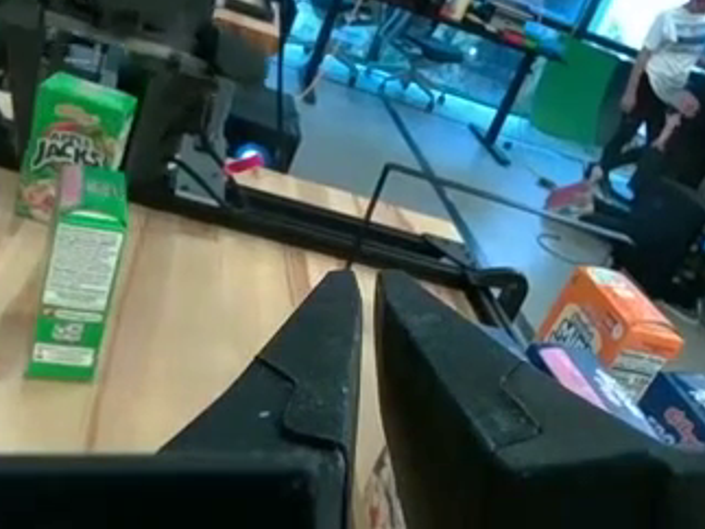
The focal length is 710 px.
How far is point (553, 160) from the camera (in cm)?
461.2
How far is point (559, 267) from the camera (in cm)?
324.8
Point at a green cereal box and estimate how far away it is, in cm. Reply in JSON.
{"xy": [81, 125], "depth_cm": 58.2}
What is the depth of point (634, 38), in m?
4.642
